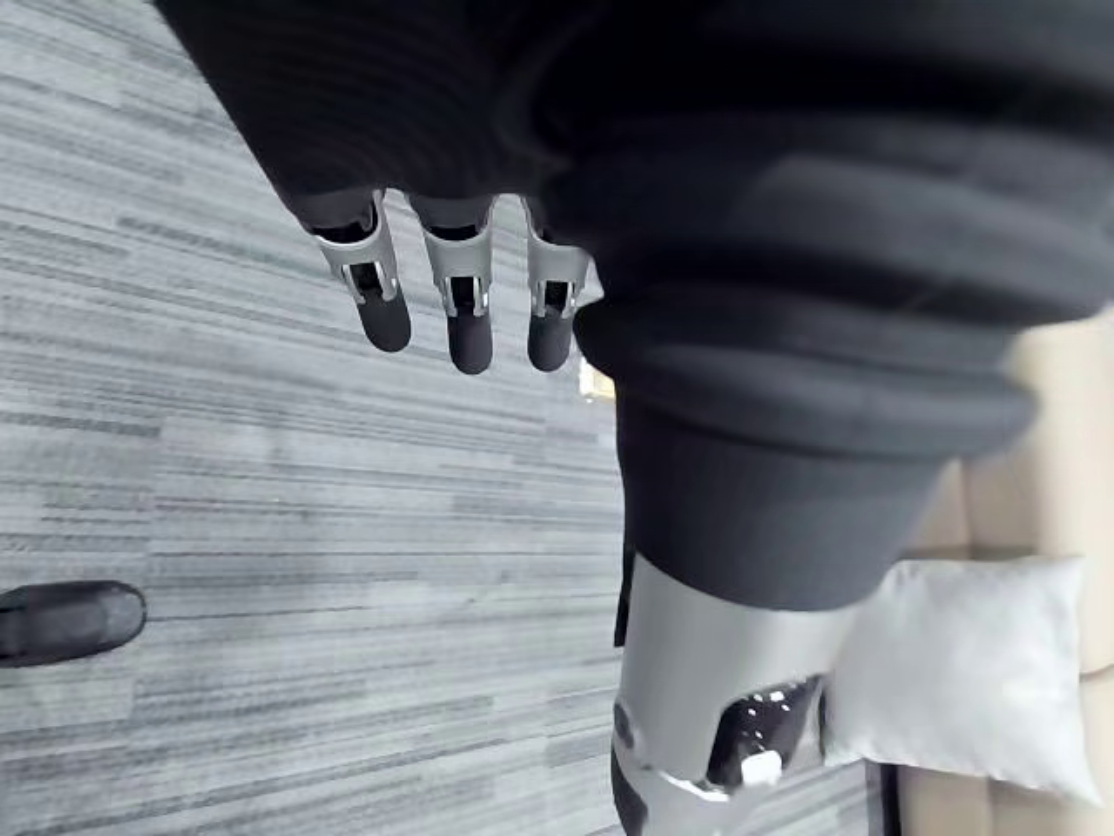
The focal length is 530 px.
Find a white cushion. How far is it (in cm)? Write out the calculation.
Location: (975, 680)
Edge pixels: (961, 561), (963, 773)
Apparent size = √((963 − 961)² + (773 − 561)²) = 212 px
Actual size ≈ 38.7 cm
Distance = focal length × actual size / apparent size = 530 × 38.7 / 212 = 96.8 cm
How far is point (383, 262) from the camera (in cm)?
14.5
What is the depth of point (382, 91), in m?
0.06
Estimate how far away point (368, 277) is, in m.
0.15
